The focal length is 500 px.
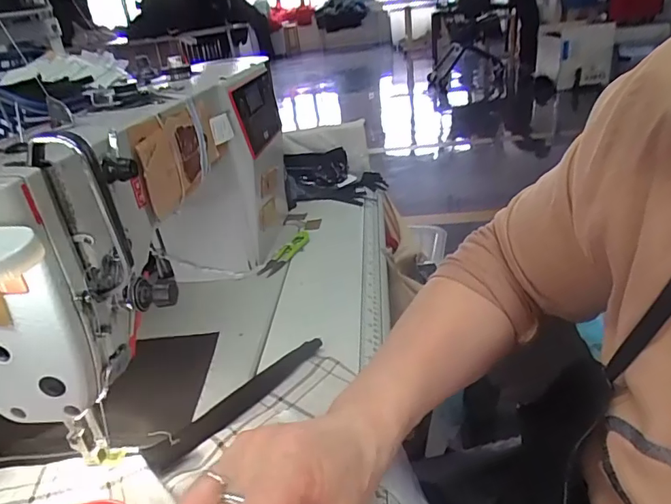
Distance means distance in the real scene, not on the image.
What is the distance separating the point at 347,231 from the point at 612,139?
1.484ft

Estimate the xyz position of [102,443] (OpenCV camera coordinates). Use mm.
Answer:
(-166, 136, 353)

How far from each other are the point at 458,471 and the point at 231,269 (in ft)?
1.13

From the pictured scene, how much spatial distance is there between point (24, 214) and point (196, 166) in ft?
0.62

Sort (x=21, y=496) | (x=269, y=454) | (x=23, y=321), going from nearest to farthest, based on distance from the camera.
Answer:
(x=269, y=454) < (x=23, y=321) < (x=21, y=496)

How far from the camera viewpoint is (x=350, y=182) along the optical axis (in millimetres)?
818

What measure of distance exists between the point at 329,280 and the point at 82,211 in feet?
1.08

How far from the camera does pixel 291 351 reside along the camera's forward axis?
0.45 metres

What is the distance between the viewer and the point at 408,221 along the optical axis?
2579 mm

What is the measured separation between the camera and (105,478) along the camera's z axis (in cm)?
34.5

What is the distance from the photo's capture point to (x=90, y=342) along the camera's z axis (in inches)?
11.72

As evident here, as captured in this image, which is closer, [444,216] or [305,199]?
[305,199]

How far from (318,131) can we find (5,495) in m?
0.68

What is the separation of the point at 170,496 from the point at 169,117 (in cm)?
27.0

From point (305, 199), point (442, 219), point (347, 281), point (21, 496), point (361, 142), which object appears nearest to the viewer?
point (21, 496)

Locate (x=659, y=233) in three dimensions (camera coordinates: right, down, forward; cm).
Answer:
(14.9, -0.8, 22.8)

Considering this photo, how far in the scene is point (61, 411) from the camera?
0.31 m

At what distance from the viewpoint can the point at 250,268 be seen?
59.0 centimetres

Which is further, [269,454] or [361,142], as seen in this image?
[361,142]

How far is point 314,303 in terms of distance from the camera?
53.2 cm

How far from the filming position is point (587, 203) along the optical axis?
10.61 inches

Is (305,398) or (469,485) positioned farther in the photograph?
(469,485)

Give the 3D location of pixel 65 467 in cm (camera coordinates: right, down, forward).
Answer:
(-19.4, 15.5, 35.7)
